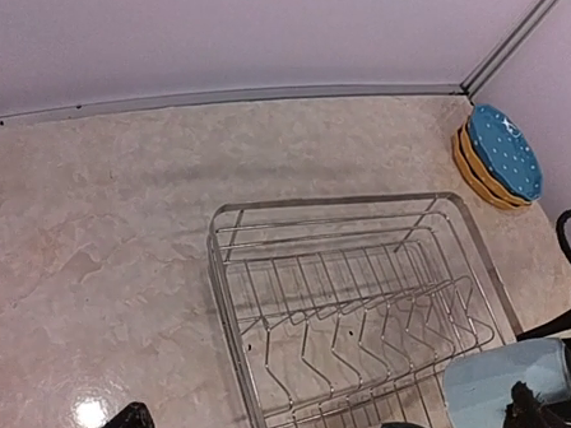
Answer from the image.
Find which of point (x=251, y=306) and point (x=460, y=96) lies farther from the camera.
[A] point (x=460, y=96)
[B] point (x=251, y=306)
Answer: A
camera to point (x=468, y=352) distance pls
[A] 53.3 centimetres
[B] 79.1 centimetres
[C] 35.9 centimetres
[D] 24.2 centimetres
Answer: A
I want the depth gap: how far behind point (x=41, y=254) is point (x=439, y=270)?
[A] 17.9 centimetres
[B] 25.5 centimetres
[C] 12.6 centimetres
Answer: A
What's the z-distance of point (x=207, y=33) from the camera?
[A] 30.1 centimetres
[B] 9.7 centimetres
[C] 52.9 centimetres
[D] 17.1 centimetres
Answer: C
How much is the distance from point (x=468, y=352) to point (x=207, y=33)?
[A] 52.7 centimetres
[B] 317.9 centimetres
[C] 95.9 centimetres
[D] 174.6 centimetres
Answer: A
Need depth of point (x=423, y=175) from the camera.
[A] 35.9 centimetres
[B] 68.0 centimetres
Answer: B
